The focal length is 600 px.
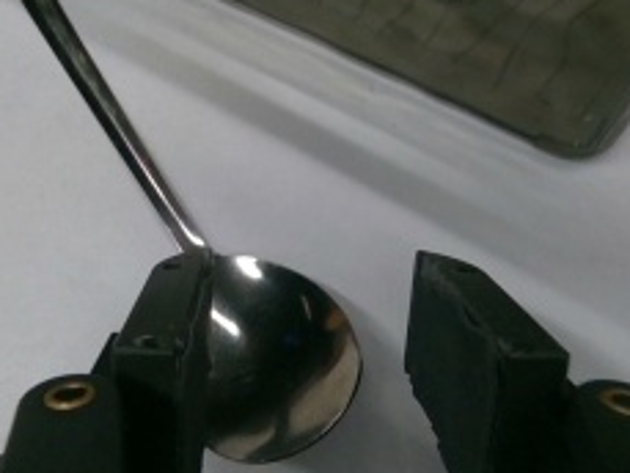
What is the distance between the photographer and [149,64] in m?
0.160

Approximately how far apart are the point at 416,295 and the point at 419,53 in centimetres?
6.5

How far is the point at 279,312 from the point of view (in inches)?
4.19

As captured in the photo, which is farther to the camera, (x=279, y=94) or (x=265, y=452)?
(x=279, y=94)

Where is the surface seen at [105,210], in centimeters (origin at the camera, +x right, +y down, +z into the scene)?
(-5.0, -0.6, 14.0)

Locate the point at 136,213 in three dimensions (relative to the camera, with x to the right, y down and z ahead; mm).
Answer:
(-43, -6, 139)

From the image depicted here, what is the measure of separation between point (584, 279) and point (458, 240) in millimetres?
26

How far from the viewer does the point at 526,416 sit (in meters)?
0.072

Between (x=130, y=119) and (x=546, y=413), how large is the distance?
0.121 m

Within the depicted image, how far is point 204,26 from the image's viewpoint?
0.542 ft

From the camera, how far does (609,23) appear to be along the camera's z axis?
0.360 ft

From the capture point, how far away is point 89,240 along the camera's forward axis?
0.446ft

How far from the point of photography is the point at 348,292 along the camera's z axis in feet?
0.425

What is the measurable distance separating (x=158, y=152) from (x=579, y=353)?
0.341 ft

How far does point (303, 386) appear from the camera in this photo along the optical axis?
0.324 feet

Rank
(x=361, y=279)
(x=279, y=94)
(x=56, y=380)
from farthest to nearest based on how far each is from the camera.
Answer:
(x=279, y=94), (x=361, y=279), (x=56, y=380)

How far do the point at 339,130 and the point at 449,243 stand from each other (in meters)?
0.039

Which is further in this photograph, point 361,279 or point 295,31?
point 295,31

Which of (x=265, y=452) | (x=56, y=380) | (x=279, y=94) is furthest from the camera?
(x=279, y=94)

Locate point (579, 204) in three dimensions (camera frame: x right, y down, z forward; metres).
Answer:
(0.057, -0.007, 0.138)

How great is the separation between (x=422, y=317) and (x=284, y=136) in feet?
0.226

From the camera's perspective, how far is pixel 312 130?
149 mm

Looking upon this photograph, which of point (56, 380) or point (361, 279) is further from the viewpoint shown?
point (361, 279)
